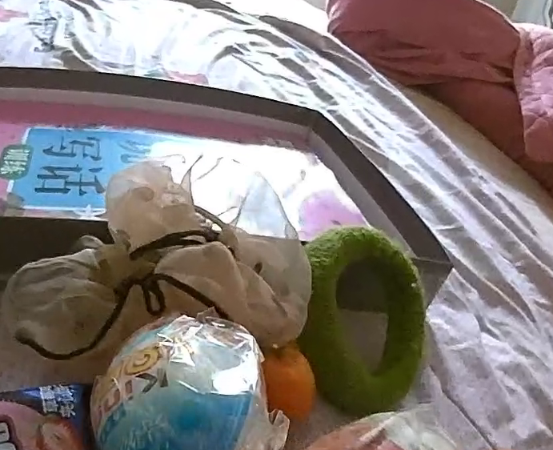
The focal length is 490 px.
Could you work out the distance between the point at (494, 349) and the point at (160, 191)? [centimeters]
22.8

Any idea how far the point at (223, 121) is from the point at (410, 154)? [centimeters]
23.0

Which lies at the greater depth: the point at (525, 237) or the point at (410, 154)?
point at (410, 154)

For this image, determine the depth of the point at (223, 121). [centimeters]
41.6

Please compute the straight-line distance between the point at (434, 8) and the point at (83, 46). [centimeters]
69.4

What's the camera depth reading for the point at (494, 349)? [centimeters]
28.2

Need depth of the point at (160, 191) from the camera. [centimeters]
16.0

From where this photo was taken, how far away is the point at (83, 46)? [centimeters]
48.8

